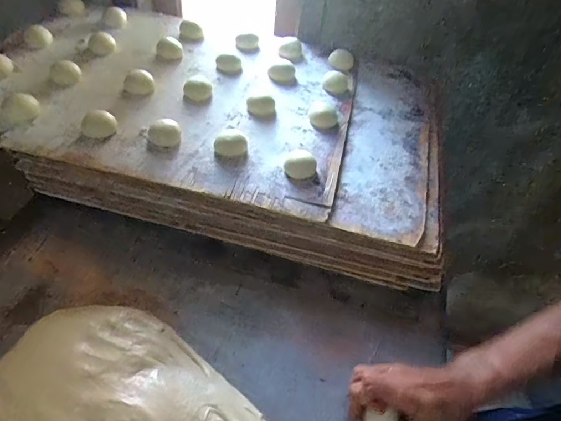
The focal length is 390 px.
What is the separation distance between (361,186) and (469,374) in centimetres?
25.6

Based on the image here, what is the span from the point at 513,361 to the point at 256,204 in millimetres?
333

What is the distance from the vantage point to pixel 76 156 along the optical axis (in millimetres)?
537

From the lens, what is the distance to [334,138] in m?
0.588

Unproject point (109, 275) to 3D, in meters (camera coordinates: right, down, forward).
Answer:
(-0.230, 0.088, 0.521)

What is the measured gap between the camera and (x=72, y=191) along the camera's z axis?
0.568m

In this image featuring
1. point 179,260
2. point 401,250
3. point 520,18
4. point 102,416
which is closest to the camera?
point 102,416

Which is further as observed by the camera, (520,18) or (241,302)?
(520,18)

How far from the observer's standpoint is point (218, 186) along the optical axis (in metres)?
0.508

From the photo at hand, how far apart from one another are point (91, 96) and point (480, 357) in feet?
2.127

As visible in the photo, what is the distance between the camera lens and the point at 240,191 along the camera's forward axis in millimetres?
503

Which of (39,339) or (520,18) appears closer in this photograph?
(39,339)

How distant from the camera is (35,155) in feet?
1.775

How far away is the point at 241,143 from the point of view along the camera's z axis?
543 millimetres

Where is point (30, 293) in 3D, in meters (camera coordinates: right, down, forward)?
(-0.328, 0.109, 0.508)

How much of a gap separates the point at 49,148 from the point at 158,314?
0.279 meters

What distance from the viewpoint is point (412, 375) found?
1.370 ft

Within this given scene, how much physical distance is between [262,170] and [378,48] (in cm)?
47.3

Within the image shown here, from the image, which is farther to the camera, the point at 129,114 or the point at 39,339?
the point at 129,114

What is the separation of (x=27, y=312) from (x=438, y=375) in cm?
49.9

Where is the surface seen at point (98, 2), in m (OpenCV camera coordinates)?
(-0.393, -0.449, 0.834)

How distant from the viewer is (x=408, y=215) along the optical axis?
0.511 m

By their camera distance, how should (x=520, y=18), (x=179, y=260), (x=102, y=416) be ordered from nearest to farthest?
(x=102, y=416)
(x=179, y=260)
(x=520, y=18)
